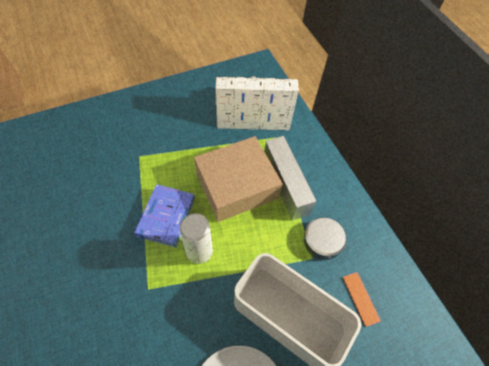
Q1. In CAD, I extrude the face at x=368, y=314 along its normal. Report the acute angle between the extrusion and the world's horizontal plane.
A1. 90°

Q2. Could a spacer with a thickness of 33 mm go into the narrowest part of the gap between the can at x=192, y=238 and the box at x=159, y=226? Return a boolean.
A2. false

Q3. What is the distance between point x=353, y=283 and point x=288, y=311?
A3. 144 mm

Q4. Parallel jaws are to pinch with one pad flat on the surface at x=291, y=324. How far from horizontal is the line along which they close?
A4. 90°

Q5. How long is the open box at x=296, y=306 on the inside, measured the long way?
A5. 200 mm

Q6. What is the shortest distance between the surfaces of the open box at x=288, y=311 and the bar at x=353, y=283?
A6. 39 mm

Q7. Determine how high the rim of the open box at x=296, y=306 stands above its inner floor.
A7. 88 mm

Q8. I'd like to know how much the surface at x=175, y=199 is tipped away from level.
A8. 0°

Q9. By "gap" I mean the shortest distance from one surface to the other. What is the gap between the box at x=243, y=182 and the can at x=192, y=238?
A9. 49 mm

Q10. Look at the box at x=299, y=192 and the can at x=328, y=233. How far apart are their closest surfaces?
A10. 21 mm

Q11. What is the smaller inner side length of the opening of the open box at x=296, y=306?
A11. 91 mm

